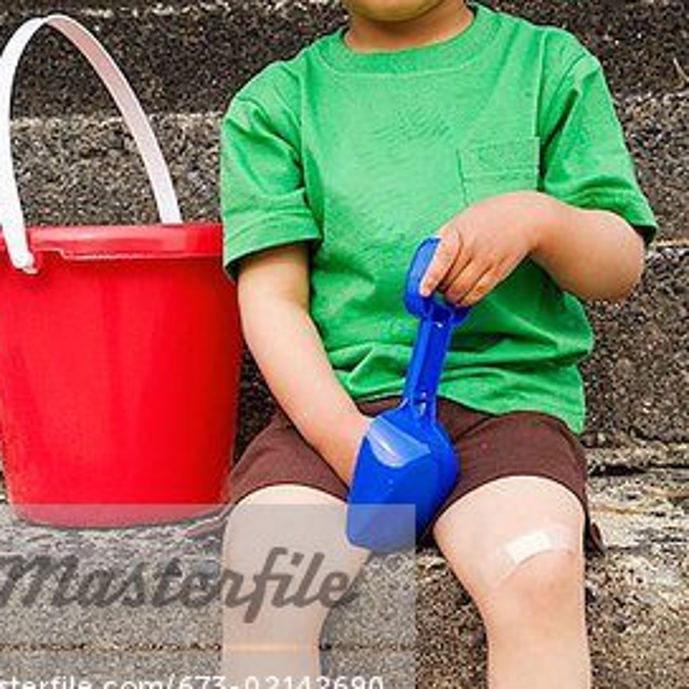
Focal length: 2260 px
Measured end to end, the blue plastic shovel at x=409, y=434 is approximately 0.6 ft.
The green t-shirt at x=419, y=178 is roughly 0.9 ft across.
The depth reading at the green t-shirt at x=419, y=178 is 4.9 ft.
